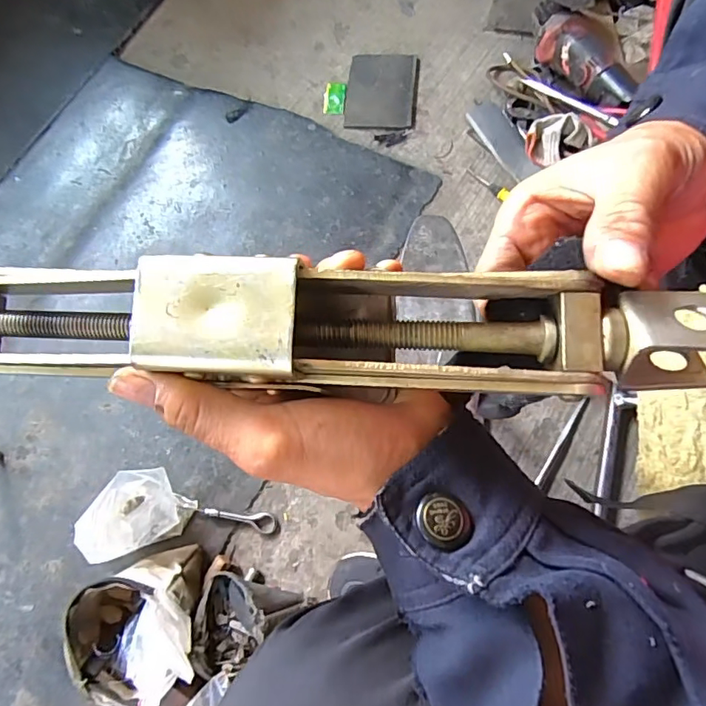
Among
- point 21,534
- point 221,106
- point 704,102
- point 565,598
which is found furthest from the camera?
point 221,106

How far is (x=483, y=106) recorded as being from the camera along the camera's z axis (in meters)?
0.79

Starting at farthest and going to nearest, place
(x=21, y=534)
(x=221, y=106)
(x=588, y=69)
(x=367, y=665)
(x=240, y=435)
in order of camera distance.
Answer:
(x=221, y=106) > (x=588, y=69) > (x=21, y=534) > (x=367, y=665) > (x=240, y=435)

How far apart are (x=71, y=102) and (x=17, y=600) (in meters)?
0.72

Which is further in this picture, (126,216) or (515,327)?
(126,216)

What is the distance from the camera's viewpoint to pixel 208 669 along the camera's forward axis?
1.711ft

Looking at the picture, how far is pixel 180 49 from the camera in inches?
32.23

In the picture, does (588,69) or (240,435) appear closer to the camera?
(240,435)

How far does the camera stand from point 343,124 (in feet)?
2.60

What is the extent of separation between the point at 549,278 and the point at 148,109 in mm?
811

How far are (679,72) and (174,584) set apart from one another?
60.3 centimetres

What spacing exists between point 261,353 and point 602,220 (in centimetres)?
14.0

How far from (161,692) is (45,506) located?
0.893 feet

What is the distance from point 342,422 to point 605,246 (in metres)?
0.12

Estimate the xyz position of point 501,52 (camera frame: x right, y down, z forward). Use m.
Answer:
(0.240, -0.486, 0.807)

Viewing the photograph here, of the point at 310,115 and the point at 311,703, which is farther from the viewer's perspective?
the point at 310,115

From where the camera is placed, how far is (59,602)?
0.60 m

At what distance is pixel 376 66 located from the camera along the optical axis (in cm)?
81.9

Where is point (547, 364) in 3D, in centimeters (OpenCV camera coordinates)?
(7.4, 0.4, 19.7)

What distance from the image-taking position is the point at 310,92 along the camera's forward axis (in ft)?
2.68

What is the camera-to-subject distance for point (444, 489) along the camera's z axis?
0.645 feet

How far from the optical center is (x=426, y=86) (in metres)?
0.81

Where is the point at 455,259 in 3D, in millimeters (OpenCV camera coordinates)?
(72, -66, 359)
